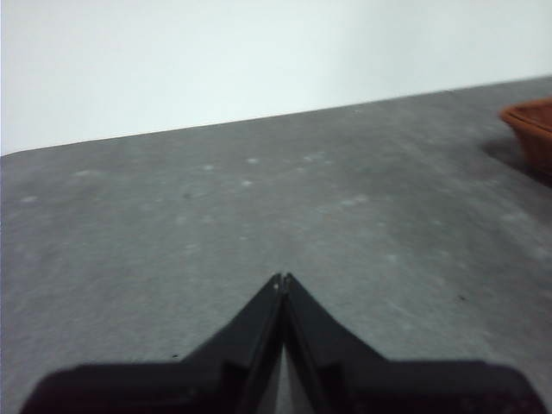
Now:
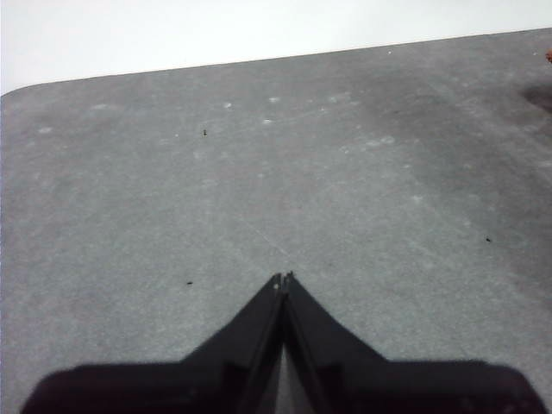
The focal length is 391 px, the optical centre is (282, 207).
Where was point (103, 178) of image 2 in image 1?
[87, 248]
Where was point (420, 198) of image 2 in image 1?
[395, 257]
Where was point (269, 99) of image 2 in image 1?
[248, 160]
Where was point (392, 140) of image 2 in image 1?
[365, 198]
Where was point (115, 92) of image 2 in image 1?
[98, 157]
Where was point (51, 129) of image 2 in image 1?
[35, 198]
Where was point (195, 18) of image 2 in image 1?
[175, 85]
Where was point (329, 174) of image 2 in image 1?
[308, 235]
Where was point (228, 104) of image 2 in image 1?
[209, 167]
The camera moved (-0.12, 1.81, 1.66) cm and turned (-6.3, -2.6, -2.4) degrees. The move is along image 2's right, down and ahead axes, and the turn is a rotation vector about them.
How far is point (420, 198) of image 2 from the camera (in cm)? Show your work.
Match in image 1: (395, 257)
Lens distortion: small
Corrected for the turn = (395, 257) rotated by (6.3, 2.6, 2.4) degrees = (412, 219)
Parallax in y = 219 - 198 = 21 px
Pixels from centre = 219 - 207 = 12 px
Depth = (focal length * move down - pixels from centre * move ahead) / parallax = (391 * 1.81 - 12 * 1.66) / 21 = (707.71 - 19.92) / 21 = 687.79 / 21 = 32.8 cm
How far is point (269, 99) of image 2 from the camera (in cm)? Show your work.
Match in image 1: (248, 160)
Lens distortion: small
Corrected for the turn = (248, 160) rotated by (6.3, 2.6, 2.4) degrees = (268, 115)
Parallax in y = 115 - 99 = 16 px
Pixels from centre = 115 - 207 = -92 px
Depth = (focal length * move down - pixels from centre * move ahead) / parallax = (391 * 1.81 - (-92) * 1.66) / 16 = (707.71 - (-152.72)) / 16 = 860.43 / 16 = 53.8 cm
